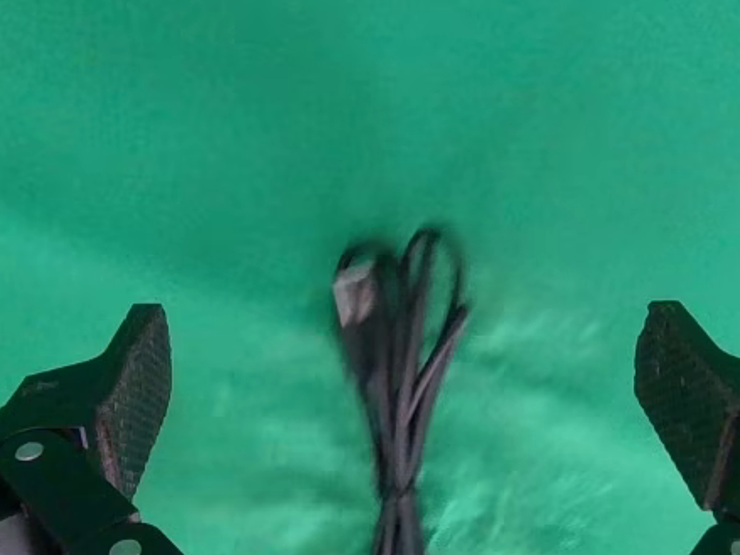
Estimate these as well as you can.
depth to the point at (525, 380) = 0.228m.
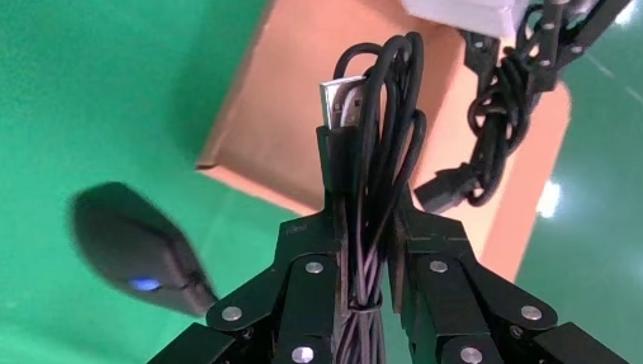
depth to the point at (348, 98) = 0.139m.
